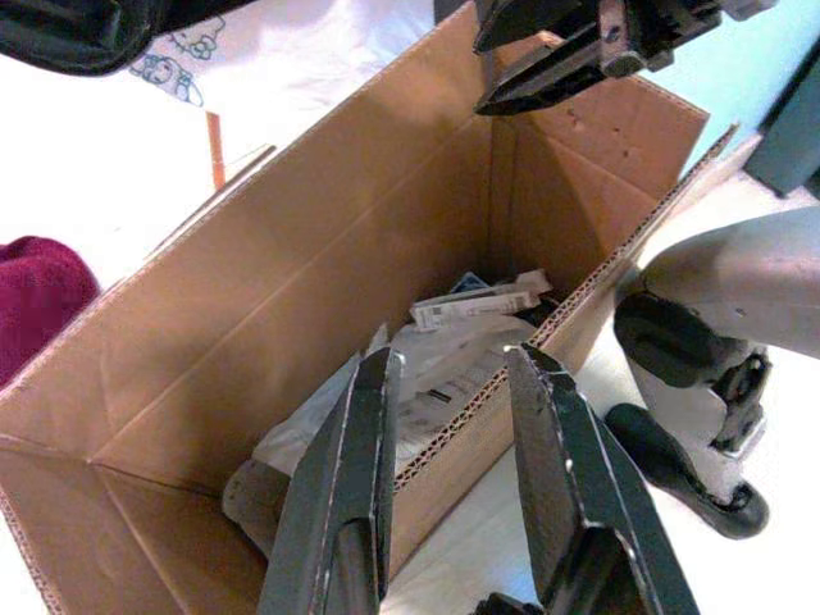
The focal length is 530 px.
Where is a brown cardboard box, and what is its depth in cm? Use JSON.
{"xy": [408, 191], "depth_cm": 44.4}
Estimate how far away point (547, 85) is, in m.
0.276
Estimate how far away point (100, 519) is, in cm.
30.3
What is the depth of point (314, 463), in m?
0.076
